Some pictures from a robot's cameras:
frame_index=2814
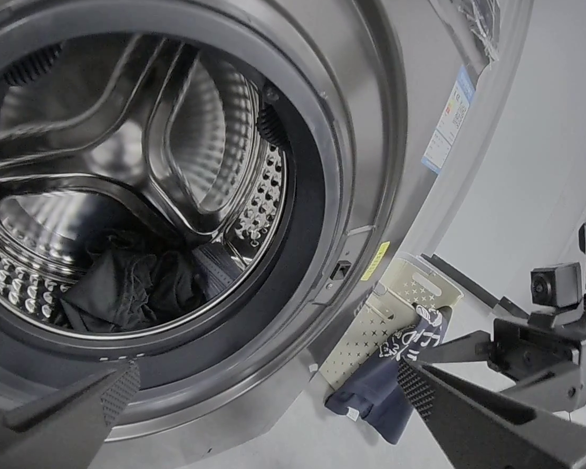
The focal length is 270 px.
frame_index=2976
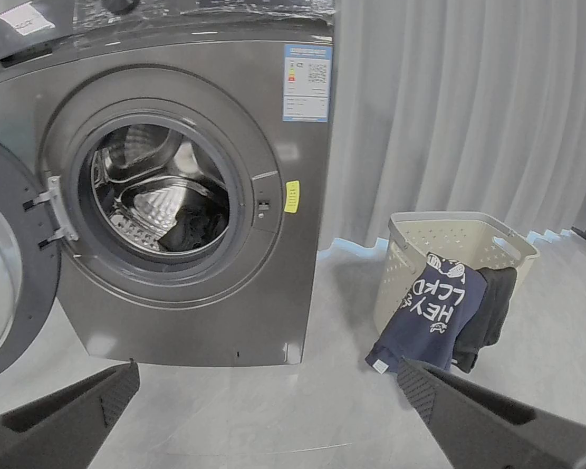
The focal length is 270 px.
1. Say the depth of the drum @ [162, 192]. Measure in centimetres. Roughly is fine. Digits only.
71
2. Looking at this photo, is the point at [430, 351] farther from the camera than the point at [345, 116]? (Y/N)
N
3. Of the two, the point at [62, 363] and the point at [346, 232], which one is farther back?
point at [346, 232]
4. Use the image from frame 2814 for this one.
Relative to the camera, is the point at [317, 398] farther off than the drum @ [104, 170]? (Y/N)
Y
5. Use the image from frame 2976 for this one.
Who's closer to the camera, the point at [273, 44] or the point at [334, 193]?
point at [273, 44]
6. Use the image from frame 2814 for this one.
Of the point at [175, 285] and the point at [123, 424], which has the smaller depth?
point at [123, 424]
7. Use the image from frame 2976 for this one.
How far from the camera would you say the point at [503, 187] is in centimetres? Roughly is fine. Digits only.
116
